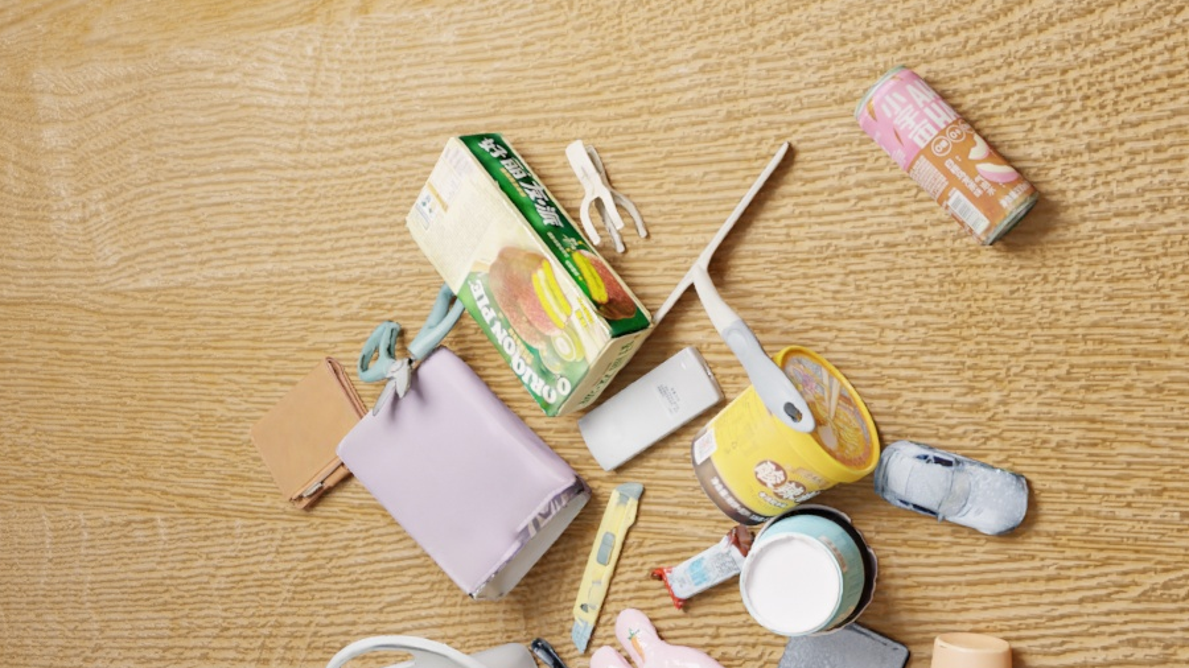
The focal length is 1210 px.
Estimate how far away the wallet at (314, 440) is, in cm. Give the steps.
Edges: (272, 478), (361, 399)
Actual size across the view ≈ 12.1 cm
Apparent size = √((361 − 272)² + (478 − 399)²) = 119 px
Depth = focal length × actual size ÷ apparent size = 1210 × 12.1 ÷ 119 = 123.0 cm
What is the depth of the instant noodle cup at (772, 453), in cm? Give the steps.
Edges: (852, 384), (723, 513)
Actual size across the view ≈ 14.7 cm
Apparent size = √((852 − 723)² + (513 − 384)²) = 182 px
Depth = focal length × actual size ÷ apparent size = 1210 × 14.7 ÷ 182 = 97.7 cm
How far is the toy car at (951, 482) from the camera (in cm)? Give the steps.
Edges: (876, 466), (1026, 512)
Actual size across the view ≈ 12.4 cm
Apparent size = √((1026 − 876)² + (512 − 466)²) = 157 px
Depth = focal length × actual size ÷ apparent size = 1210 × 12.4 ÷ 157 = 95.6 cm
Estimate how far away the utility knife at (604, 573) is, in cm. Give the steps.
Edges: (635, 482), (575, 646)
Actual size across the view ≈ 16.1 cm
Apparent size = √((635 − 575)² + (646 − 482)²) = 175 px
Depth = focal length × actual size ÷ apparent size = 1210 × 16.1 ÷ 175 = 111.3 cm
